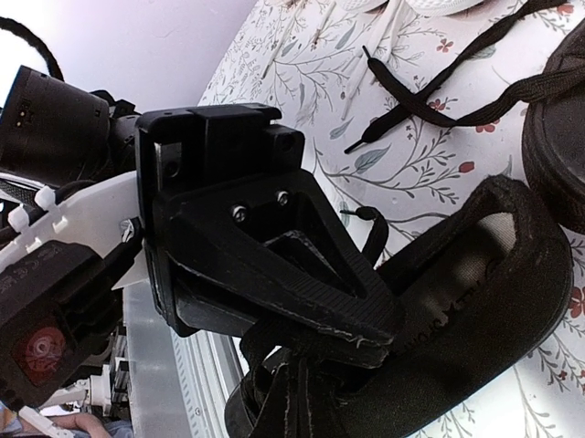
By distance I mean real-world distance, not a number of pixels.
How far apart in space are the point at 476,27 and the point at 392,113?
0.085 meters

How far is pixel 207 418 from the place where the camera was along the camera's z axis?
29.6 cm

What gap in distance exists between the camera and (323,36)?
29.2 centimetres

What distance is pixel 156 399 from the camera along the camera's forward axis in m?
0.457

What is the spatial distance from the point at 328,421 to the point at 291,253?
0.240 feet

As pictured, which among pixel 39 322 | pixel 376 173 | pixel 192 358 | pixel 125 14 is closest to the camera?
pixel 39 322

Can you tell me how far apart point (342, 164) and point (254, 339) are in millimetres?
161

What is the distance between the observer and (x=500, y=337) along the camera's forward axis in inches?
3.22

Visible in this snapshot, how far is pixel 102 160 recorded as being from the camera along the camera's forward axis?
144 mm

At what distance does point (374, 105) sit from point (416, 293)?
14.2 centimetres

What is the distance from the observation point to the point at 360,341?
9.2 cm

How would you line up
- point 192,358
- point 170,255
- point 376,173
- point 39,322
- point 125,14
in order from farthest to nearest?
point 125,14
point 192,358
point 376,173
point 170,255
point 39,322

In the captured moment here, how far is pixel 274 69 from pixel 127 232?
1.038 ft

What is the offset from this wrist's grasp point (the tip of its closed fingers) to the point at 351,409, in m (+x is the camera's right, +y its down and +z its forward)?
(0.024, 0.033, 0.026)

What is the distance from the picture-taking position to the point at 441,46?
17.3 cm

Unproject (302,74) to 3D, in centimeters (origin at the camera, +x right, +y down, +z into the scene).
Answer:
(0.8, -15.1, 30.5)

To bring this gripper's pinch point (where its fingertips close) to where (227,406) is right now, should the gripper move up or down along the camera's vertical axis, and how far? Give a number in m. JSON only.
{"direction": "down", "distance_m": 0.088}

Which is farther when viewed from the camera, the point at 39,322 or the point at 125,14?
the point at 125,14

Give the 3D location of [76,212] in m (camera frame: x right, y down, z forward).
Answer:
(-0.077, -0.002, 0.092)

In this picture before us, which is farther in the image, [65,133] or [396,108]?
[396,108]

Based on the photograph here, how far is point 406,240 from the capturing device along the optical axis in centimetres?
17.0

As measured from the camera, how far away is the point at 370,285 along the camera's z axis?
98 millimetres

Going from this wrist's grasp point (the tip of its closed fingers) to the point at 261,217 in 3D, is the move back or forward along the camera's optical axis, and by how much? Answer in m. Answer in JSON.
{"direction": "forward", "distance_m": 0.020}

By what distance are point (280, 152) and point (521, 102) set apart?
130 millimetres

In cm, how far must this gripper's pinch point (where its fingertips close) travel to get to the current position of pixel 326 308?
2.8

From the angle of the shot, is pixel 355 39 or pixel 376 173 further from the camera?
pixel 355 39

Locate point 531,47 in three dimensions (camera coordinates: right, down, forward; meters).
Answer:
(0.133, -0.095, 0.121)
